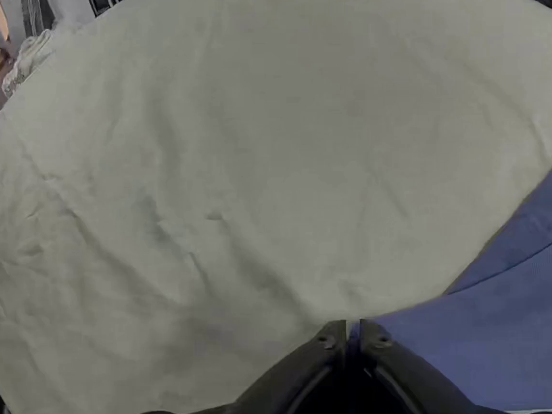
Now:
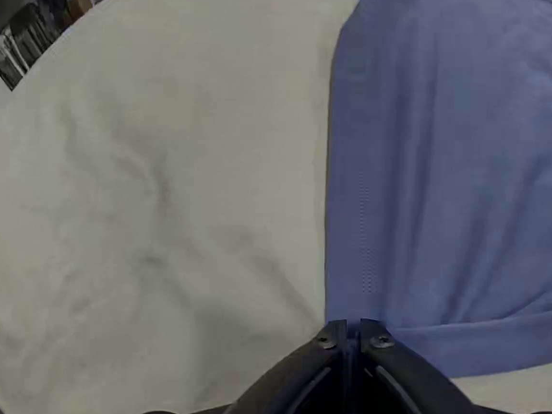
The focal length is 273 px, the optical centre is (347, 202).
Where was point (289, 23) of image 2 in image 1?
[471, 133]
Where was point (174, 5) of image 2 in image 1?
[315, 16]
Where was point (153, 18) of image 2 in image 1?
[287, 21]
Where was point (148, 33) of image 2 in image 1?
[283, 44]
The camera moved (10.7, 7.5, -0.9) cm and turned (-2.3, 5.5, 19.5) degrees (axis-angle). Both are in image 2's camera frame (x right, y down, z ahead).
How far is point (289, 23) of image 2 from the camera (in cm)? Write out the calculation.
In image 1: (471, 133)
Lens distortion: too large to triangulate
Depth ≈ 21.2 cm
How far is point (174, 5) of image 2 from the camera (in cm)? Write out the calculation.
In image 1: (315, 16)
Lens distortion: too large to triangulate
Depth ≈ 26.9 cm
